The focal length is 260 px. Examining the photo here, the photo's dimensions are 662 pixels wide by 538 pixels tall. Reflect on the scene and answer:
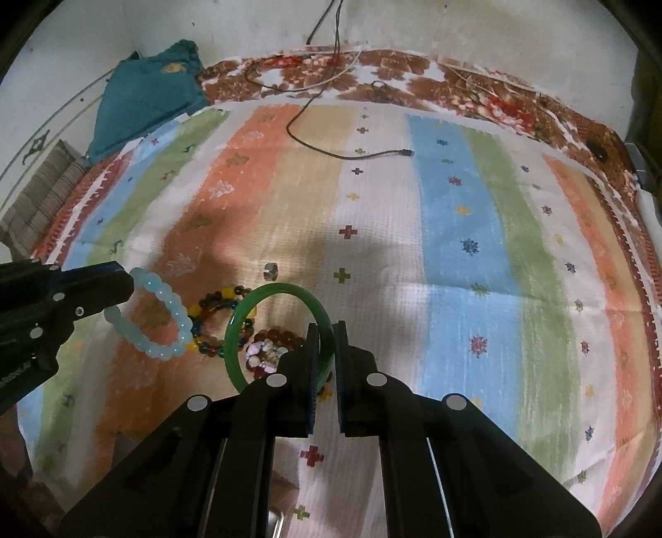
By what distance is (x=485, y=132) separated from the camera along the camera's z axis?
418mm

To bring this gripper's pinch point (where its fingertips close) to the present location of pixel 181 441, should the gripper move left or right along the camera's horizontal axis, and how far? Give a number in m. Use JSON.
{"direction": "left", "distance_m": 0.041}

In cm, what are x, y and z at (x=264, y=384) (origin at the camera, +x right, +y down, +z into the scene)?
(-2.2, 3.7, 7.6)

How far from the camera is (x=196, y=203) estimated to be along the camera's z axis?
12.57 inches

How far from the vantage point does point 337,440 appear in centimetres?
17.5

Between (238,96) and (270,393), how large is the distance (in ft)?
2.35

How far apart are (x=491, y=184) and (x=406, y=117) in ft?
0.73

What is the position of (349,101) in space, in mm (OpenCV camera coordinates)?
(43, -372, 468)

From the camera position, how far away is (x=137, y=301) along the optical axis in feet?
0.79

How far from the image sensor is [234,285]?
255 millimetres

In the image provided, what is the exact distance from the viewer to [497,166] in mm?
354

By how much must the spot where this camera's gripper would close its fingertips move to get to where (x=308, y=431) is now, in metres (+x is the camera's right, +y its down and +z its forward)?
(-0.008, 0.013, -0.062)

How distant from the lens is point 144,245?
11.11 inches

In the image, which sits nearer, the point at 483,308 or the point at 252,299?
the point at 252,299

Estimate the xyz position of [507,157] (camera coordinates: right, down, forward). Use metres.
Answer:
(0.349, -0.222, 0.373)

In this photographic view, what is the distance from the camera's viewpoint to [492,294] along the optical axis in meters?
0.23

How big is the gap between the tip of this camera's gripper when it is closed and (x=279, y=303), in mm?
125

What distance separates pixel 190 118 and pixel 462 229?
0.63 metres

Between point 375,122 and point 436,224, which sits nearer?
point 436,224

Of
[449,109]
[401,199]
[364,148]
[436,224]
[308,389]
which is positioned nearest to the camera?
[308,389]

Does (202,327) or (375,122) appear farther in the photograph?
(375,122)

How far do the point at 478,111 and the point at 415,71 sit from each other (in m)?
0.21

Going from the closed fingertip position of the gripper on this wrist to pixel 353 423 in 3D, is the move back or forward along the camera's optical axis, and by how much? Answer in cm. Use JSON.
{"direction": "back", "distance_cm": 6.2}

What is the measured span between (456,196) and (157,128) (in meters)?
0.69

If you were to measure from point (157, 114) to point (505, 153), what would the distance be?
849 millimetres

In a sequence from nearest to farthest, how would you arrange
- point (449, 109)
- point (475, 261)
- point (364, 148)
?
point (475, 261), point (364, 148), point (449, 109)

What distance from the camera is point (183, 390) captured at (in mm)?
194
